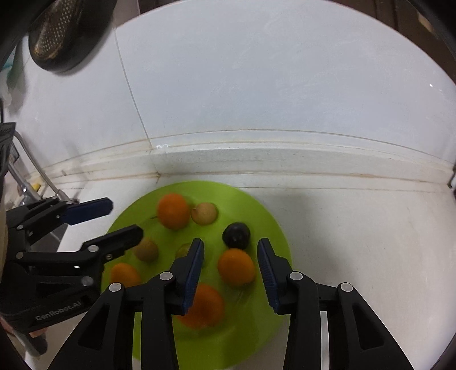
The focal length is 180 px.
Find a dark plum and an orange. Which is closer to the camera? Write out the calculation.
Dark plum: at (236, 235), depth ≈ 15.9 cm
Orange: at (236, 266), depth ≈ 13.6 cm
Depths: 13.6 < 15.9
Answer: orange
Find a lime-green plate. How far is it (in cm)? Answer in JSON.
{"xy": [271, 228], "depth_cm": 17.0}
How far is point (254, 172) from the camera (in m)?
0.250
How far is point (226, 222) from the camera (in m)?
0.191
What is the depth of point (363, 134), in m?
0.189
